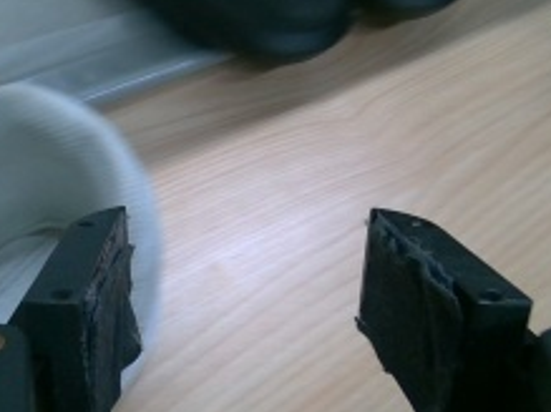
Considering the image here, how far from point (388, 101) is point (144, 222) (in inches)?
7.47

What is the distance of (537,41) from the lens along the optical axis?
0.381 metres

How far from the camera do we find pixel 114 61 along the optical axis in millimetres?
254

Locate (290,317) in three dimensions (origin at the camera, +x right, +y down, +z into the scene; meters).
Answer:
(0.006, 0.046, 0.225)

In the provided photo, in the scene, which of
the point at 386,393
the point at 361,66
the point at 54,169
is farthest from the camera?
the point at 361,66

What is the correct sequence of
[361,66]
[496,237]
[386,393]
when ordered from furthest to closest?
[361,66] → [496,237] → [386,393]

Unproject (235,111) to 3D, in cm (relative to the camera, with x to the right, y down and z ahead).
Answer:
(-2.1, -4.6, 27.0)

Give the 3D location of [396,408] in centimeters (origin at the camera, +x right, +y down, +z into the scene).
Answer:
(4.7, 8.1, 22.1)

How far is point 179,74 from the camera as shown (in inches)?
10.48

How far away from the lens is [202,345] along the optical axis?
0.678 feet

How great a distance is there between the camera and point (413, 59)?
334 millimetres

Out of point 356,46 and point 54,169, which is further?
point 356,46

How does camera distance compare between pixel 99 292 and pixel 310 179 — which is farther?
pixel 310 179

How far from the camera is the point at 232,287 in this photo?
223mm

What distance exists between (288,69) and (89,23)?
104 millimetres

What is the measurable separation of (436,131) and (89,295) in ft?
0.869

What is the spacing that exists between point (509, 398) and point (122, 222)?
0.230ft

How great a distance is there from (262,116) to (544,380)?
0.216m

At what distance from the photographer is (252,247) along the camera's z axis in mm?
236

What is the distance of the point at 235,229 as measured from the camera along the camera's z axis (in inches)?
9.34

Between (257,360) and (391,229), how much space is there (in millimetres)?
128

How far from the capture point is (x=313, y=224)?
25.3 cm
